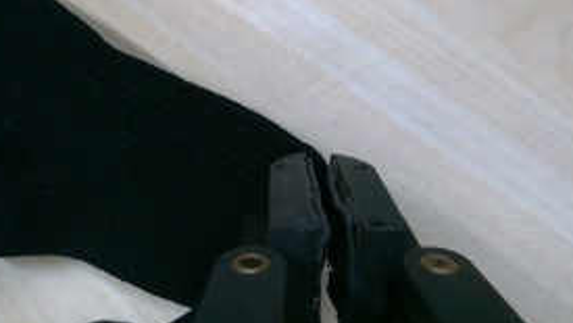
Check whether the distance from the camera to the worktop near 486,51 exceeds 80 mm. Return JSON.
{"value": true}
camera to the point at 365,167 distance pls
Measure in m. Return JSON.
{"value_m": 0.109}
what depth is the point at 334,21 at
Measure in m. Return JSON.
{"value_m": 0.182}
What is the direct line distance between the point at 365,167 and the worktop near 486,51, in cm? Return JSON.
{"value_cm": 9.5}
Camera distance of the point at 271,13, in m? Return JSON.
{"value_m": 0.186}
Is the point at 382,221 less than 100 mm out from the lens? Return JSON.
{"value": true}
